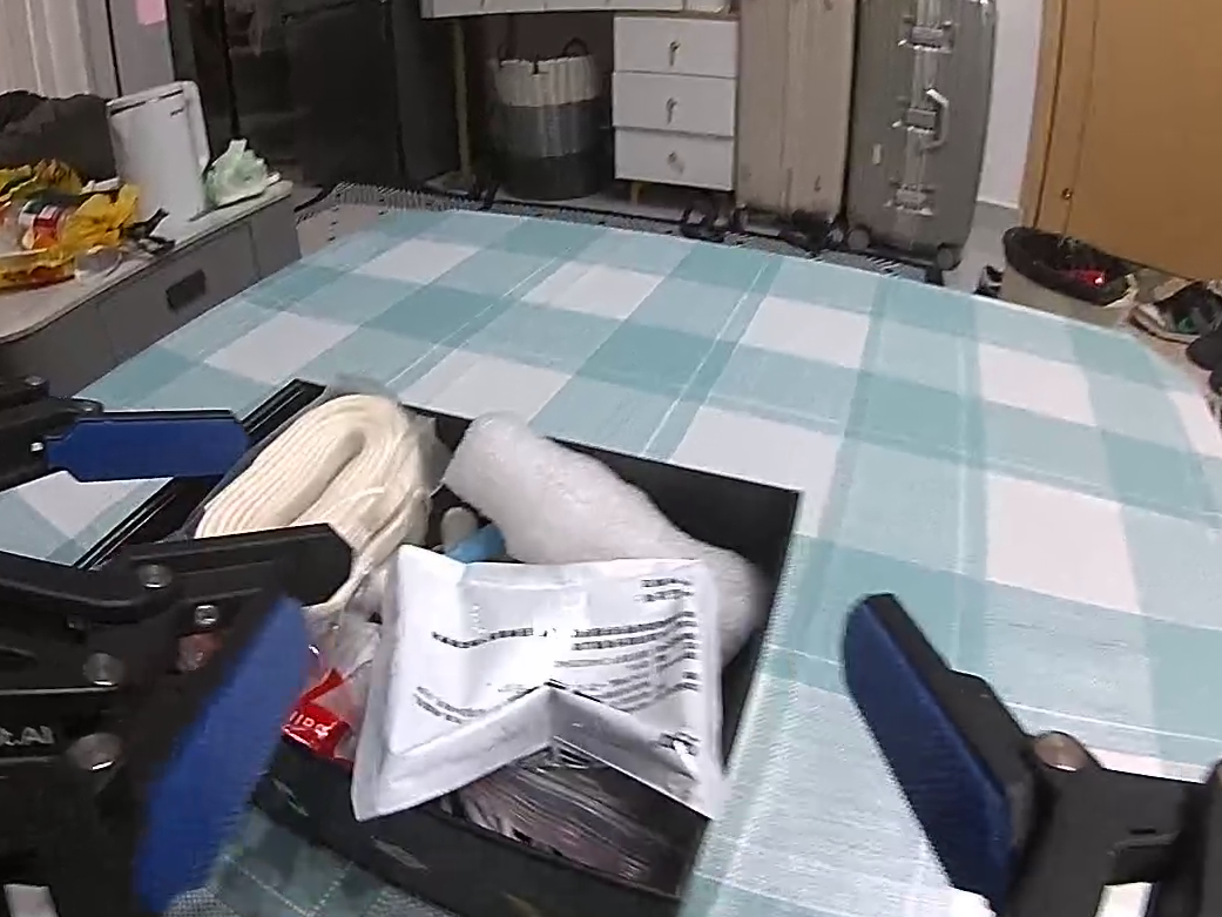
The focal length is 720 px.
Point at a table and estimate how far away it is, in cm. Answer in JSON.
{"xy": [954, 397], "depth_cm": 36.5}
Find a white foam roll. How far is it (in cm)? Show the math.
Pixel: (579, 514)
Edges: (453, 456), (764, 614)
Size in the image = √((764 - 453)² + (614 - 456)²) = 349 px
True size ≈ 8.9 cm
Depth = focal length × true size / size in the image = 720 × 8.9 / 349 = 18.4 cm
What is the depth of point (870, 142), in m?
1.61
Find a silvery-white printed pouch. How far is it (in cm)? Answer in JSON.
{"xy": [544, 667], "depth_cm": 14.0}
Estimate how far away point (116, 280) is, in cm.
81.9
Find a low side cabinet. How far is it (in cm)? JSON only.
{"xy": [167, 268], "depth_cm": 89.6}
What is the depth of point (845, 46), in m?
1.51
